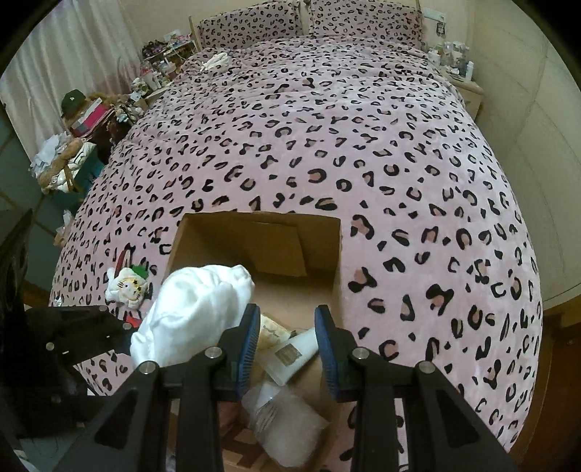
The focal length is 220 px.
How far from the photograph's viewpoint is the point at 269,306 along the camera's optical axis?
0.287 m

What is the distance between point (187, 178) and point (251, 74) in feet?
1.716

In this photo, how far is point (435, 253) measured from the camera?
26.7cm

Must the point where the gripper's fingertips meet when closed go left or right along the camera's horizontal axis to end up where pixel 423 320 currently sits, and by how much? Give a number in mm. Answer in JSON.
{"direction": "right", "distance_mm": 176}

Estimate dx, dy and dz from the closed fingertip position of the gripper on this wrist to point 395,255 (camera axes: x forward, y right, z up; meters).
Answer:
(0.150, 0.148, 0.028)

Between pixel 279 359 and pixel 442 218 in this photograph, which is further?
pixel 442 218

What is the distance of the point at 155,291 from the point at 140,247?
119 mm

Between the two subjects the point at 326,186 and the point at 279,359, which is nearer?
the point at 279,359

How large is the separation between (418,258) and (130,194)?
645mm

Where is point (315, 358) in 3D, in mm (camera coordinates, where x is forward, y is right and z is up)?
(247, 35, -132)

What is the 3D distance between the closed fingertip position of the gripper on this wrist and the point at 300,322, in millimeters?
153

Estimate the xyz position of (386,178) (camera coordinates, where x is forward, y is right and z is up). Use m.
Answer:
(0.335, 0.167, 0.119)

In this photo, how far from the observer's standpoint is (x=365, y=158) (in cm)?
36.0

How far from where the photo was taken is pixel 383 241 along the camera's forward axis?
292 millimetres

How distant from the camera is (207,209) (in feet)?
1.256

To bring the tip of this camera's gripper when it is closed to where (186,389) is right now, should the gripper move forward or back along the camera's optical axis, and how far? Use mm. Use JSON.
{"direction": "back", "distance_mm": 71}

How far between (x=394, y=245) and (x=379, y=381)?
259 millimetres

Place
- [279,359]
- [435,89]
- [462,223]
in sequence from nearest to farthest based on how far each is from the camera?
1. [279,359]
2. [462,223]
3. [435,89]

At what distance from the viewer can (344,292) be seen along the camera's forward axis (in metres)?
0.276

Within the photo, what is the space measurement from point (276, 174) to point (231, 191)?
0.287 feet

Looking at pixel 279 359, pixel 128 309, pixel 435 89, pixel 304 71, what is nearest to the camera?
pixel 279 359

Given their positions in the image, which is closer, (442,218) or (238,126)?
(442,218)

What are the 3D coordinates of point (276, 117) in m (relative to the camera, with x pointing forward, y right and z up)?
(0.459, -0.025, 0.312)

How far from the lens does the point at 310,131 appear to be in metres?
0.413

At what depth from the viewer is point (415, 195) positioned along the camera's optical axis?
312 mm

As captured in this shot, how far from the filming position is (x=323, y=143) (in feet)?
1.285

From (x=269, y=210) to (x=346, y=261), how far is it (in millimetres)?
147
